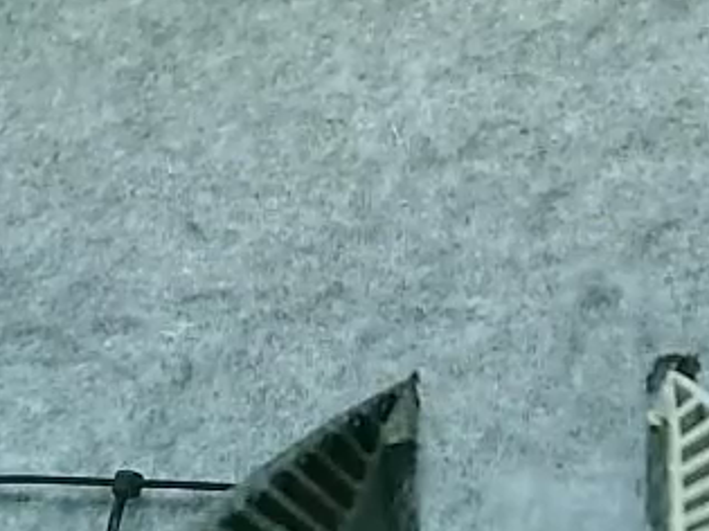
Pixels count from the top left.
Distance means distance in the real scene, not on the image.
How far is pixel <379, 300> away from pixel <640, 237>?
Around 55 millimetres.
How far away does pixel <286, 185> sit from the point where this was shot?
Around 232 millimetres.
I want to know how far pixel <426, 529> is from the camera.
Around 187 millimetres.
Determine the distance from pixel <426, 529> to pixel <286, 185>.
Around 85 millimetres.
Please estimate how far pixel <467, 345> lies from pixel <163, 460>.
Around 66 millimetres.
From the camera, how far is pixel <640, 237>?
Around 198 millimetres.
